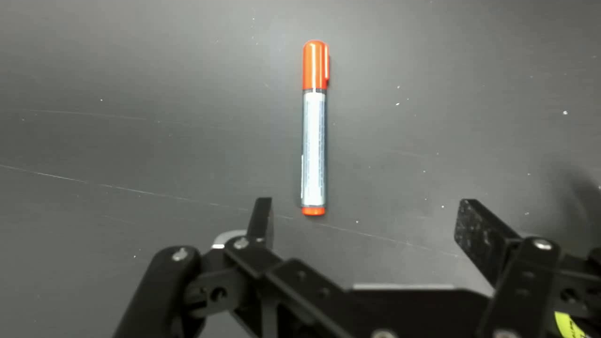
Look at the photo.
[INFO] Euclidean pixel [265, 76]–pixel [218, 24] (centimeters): 5.6
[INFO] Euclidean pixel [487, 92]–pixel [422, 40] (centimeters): 6.2
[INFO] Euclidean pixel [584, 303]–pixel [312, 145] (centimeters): 18.0
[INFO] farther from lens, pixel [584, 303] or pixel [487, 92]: pixel [487, 92]
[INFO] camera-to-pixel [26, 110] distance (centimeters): 28.9
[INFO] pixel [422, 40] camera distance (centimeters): 26.1
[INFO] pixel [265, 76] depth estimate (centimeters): 27.1
